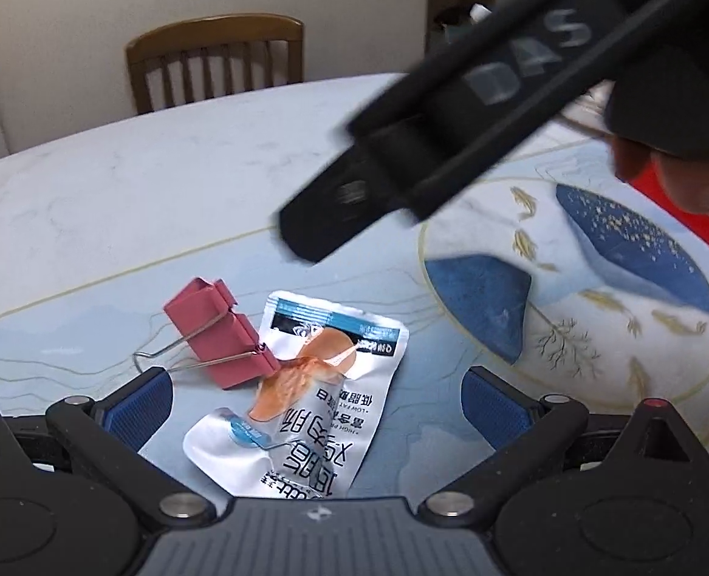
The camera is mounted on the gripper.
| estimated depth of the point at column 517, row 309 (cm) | 26.5 |
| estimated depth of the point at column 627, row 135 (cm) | 12.9 |
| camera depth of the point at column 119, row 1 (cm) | 82.3 |
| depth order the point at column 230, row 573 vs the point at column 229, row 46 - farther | point at column 229, row 46 |
